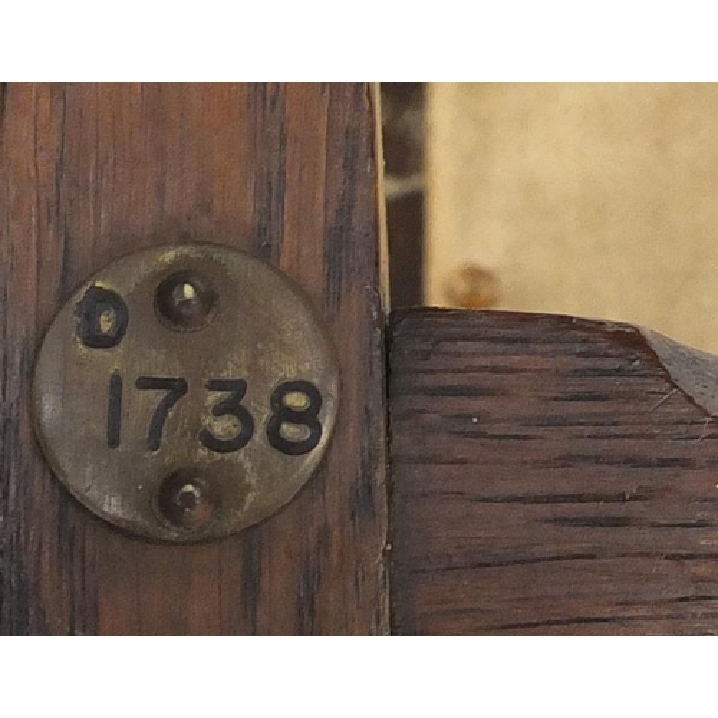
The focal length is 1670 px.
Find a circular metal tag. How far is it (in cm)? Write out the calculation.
Location: (185, 391)
Endpoints: (42, 443), (329, 345)
Apparent span = √((329 − 42)² + (443 − 345)²) = 303 px
Actual span ≈ 2.5 cm
Depth = focal length × actual span ÷ apparent span = 1670 × 2.5 ÷ 303 = 13.8 cm
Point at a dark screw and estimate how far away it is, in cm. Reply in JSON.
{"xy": [187, 501], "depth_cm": 13.6}
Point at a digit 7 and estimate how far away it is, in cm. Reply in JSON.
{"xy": [162, 405], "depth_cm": 13.8}
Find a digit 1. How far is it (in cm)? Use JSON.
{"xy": [115, 411], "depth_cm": 13.8}
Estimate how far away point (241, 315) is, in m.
0.14
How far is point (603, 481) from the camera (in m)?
0.14
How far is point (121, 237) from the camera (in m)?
0.14
